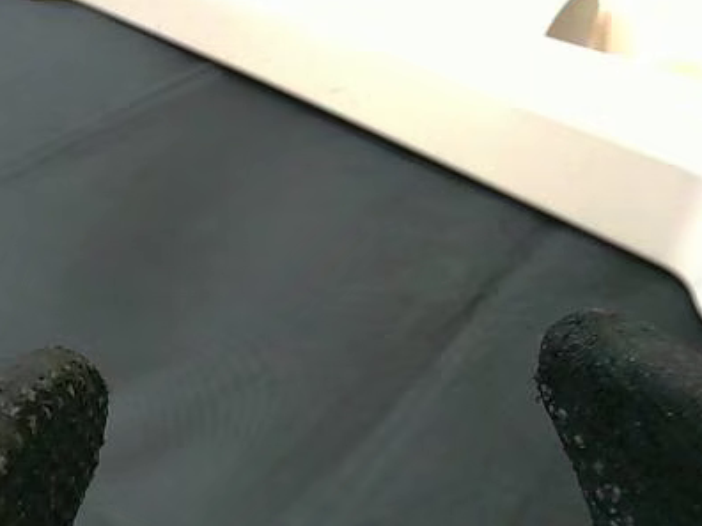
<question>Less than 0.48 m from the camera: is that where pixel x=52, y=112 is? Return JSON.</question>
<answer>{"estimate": true}</answer>
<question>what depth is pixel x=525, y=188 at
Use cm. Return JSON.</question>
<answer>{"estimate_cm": 26}</answer>
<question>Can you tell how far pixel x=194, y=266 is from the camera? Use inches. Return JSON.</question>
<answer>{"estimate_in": 9}</answer>
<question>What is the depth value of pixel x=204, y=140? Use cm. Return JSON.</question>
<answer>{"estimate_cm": 30}</answer>
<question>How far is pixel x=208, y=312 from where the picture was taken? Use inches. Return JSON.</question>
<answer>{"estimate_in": 9}</answer>
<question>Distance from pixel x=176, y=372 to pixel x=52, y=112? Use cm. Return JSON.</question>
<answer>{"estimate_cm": 19}</answer>
